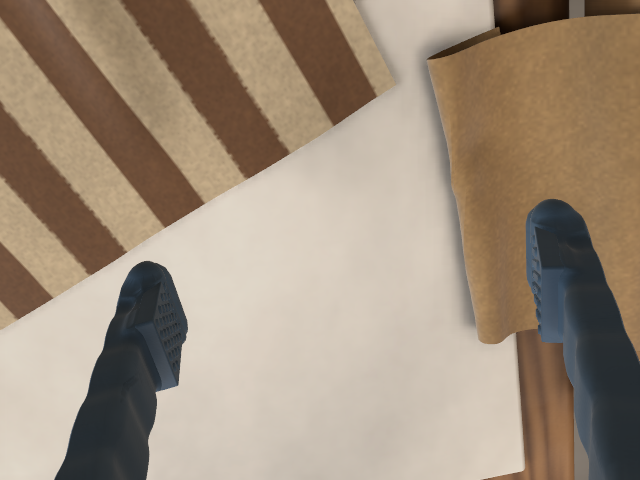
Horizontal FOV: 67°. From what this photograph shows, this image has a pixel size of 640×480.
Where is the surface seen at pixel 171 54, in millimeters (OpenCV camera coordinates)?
(-66, -82, 214)

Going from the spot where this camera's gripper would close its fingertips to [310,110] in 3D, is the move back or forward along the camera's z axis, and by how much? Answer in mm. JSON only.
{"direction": "forward", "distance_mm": 50}

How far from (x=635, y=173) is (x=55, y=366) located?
0.31 metres

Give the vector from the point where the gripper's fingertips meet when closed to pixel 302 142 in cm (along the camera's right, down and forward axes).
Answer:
(-1.8, -5.8, 5.6)

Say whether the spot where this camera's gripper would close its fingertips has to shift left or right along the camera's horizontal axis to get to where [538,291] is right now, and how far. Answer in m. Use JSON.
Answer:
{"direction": "right", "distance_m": 0.052}

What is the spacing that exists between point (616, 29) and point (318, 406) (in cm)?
24.5

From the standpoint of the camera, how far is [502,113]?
9.12 inches

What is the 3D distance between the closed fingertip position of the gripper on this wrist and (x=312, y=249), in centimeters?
8.1

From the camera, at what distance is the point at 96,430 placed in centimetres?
10.7

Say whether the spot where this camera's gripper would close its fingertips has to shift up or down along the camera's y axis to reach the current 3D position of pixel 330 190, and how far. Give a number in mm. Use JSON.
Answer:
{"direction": "up", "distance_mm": 36}

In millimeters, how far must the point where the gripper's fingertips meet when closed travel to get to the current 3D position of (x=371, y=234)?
82

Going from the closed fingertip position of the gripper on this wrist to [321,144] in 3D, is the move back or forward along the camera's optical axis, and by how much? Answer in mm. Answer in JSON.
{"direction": "forward", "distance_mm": 58}

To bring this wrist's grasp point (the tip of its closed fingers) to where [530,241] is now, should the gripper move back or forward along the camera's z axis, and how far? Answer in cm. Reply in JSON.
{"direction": "back", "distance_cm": 1.8}

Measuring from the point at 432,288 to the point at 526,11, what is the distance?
0.14 metres

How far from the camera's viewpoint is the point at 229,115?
0.739 ft

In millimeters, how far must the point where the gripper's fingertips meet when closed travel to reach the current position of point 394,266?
93

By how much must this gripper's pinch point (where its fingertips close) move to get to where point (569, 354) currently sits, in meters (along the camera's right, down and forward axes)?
(0.051, 0.017, -0.060)

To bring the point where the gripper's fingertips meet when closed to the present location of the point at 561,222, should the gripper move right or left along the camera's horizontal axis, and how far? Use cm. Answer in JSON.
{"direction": "right", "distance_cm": 6.4}

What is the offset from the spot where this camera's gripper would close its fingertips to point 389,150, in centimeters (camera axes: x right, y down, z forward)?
(2.5, -5.5, 6.1)

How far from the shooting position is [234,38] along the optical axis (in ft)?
0.70
